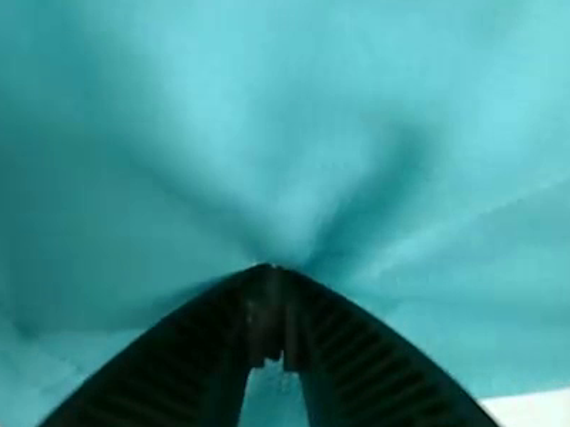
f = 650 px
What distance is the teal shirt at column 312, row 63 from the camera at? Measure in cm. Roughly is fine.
About 11 centimetres
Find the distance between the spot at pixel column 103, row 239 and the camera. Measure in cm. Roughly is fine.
About 13 centimetres
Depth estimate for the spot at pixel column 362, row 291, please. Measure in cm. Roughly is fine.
About 15 centimetres
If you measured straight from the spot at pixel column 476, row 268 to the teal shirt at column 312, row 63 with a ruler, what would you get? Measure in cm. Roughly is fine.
About 6 centimetres
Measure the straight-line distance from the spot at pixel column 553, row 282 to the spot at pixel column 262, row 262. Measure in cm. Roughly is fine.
About 7 centimetres
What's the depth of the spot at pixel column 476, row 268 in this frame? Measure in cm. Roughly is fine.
About 15 centimetres
